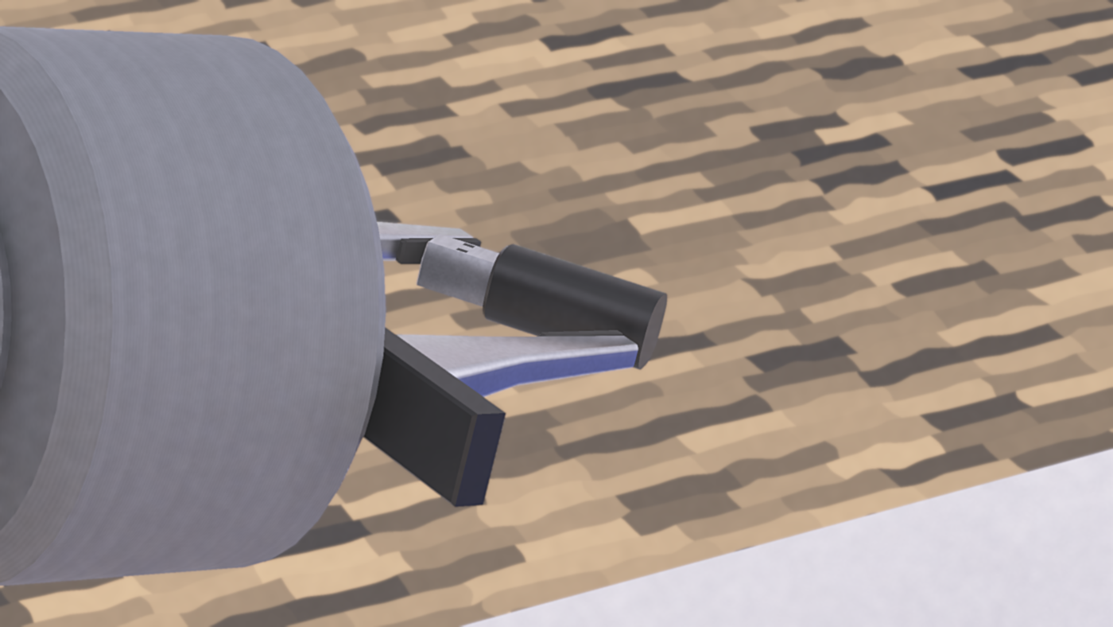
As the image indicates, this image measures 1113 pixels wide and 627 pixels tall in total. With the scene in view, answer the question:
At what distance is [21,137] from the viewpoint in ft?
1.52

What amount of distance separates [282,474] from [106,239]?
47 millimetres

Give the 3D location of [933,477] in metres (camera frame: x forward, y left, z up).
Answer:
(2.567, -0.282, -0.123)

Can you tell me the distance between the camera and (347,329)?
48.1cm

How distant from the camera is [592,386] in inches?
105.19

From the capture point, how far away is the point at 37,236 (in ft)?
1.52

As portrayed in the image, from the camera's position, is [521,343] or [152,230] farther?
[521,343]

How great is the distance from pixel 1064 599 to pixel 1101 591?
11 mm

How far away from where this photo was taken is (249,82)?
0.49m

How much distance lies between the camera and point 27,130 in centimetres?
46.4

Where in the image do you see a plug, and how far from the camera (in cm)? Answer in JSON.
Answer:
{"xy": [543, 292], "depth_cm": 54.7}

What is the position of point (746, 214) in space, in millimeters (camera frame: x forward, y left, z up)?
(2912, -161, 84)

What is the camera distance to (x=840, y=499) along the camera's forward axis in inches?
100.02

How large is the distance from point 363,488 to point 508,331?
25.0 centimetres

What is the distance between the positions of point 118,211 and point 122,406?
2.6 centimetres

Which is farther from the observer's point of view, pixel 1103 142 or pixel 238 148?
pixel 1103 142

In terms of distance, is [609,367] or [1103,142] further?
[1103,142]

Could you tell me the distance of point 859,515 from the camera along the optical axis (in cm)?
252.3
